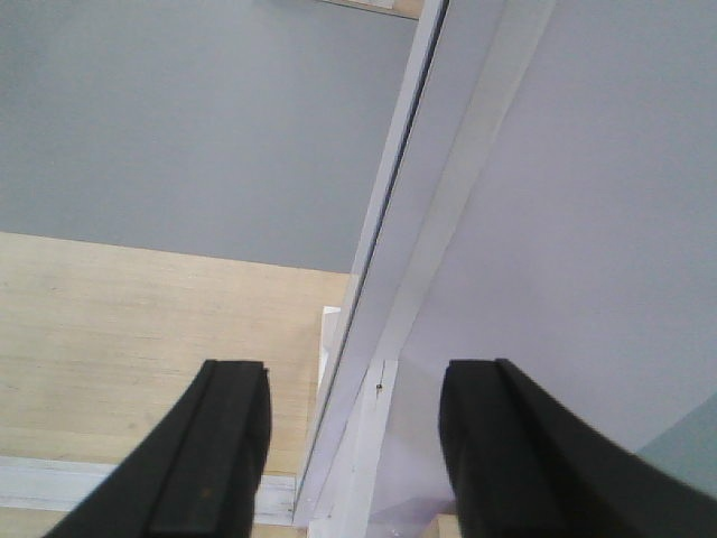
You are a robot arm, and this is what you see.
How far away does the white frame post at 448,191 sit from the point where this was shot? 42 centimeters
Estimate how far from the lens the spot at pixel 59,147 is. 165 centimeters
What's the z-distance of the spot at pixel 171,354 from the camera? 123 centimeters
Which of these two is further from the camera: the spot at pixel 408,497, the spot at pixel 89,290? The spot at pixel 89,290
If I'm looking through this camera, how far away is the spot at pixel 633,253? 46 centimeters
